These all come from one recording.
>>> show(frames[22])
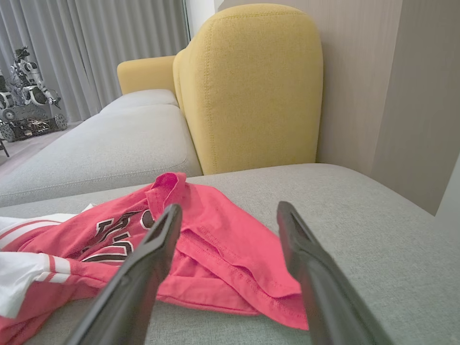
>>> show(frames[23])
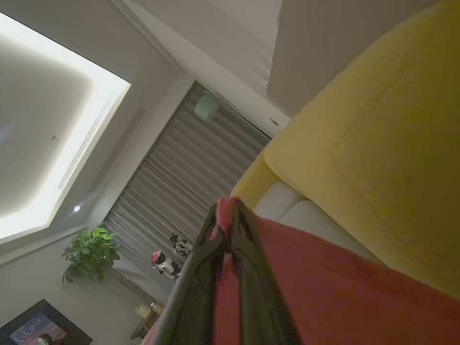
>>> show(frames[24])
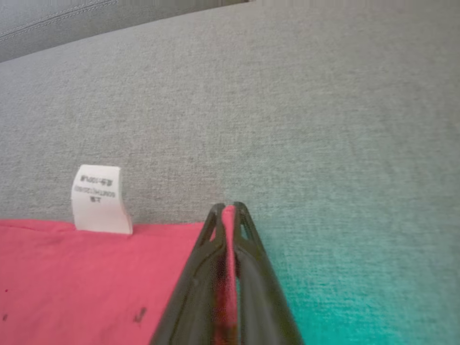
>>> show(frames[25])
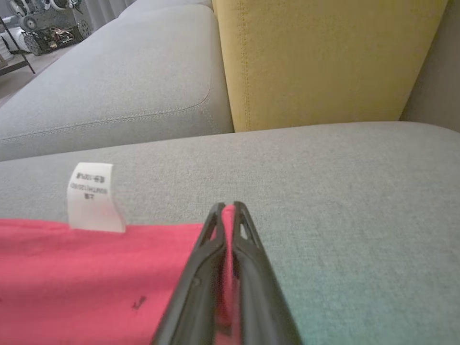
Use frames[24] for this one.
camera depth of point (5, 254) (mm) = 108
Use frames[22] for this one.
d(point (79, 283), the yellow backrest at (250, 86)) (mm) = 476
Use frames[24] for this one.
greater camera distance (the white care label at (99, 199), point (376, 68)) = point (376, 68)
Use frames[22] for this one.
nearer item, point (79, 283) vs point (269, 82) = point (79, 283)
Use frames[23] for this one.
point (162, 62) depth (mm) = 3089
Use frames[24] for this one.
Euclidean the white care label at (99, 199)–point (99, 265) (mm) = 29
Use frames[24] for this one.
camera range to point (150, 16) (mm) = 358
